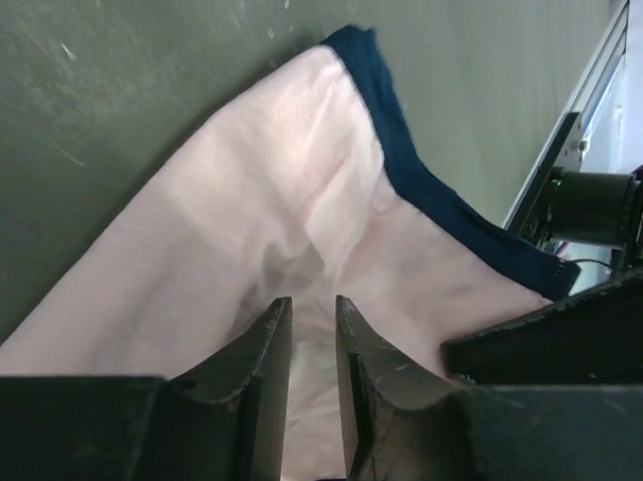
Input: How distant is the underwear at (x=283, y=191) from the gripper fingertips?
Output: 4.3 centimeters
